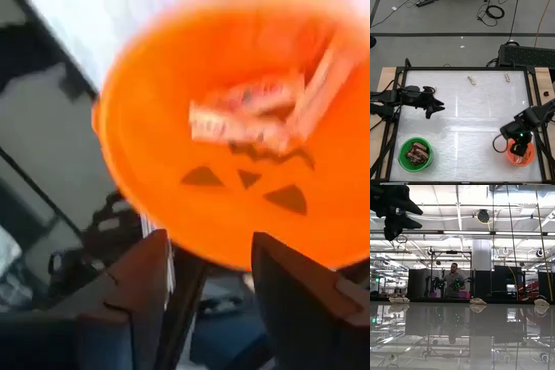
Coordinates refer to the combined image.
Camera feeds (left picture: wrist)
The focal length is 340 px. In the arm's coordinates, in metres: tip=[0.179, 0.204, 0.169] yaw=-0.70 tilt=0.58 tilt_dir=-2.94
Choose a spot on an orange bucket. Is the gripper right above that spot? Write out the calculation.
Orange bucket: pixel (344, 206)
Where the gripper would land: (291, 50)
Offset right in the picture: about 0.053 m
Offset up in the picture: about -0.050 m
Picture right, in the arm's axes = (cos(yaw), sin(yaw)) = (cos(-0.70), sin(-0.70)) = (0.765, -0.644)
Picture up, in the arm's axes = (-sin(yaw), cos(yaw)) = (0.644, 0.765)
Move = offset right * picture right + offset up * picture up = 0.053 * (0.765, -0.644) + (-0.050) * (0.644, 0.765) = (0.008, -0.072) m
New position = tip + move = (0.179, 0.204) + (0.008, -0.072) = (0.187, 0.132) m
Length of the move = sqrt(0.008^2 + (-0.072)^2) = 0.072 m
Lined up (within 0.02 m)? 0.072 >= 0.02, so no
